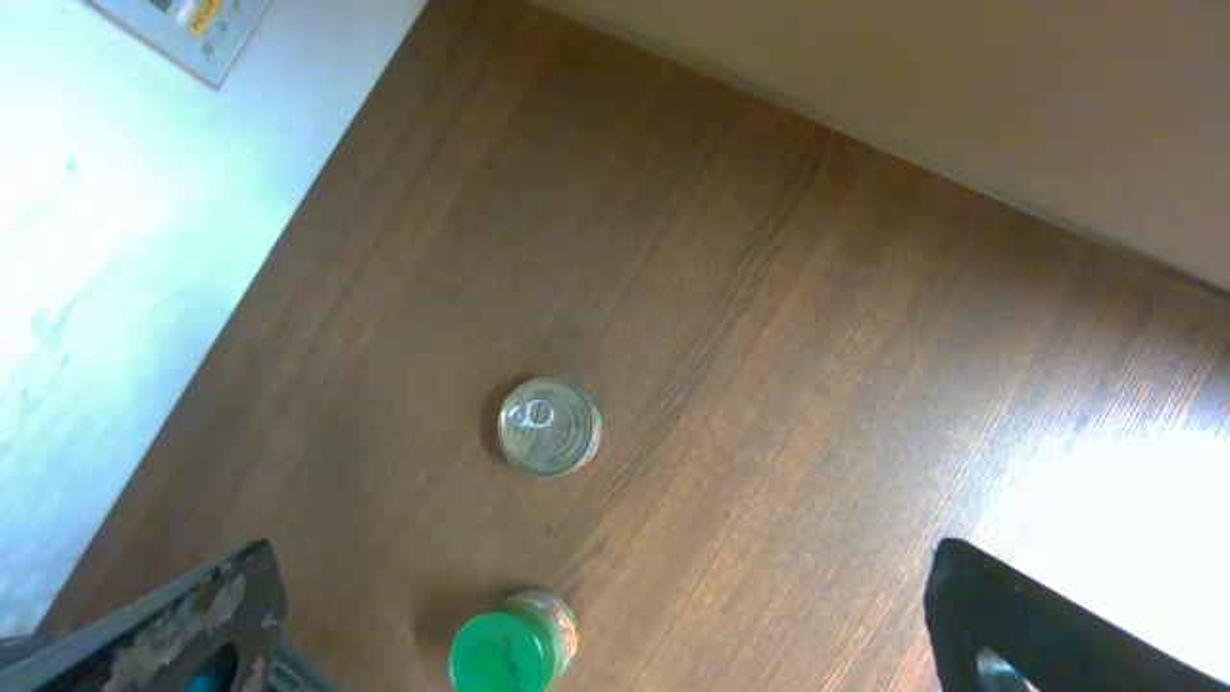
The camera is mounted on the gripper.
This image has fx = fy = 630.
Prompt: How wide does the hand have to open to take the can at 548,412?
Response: 7.9 centimetres

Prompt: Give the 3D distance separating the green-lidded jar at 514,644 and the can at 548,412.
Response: Approximately 16.2 centimetres.

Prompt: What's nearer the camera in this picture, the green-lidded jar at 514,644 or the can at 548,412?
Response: Going with the green-lidded jar.

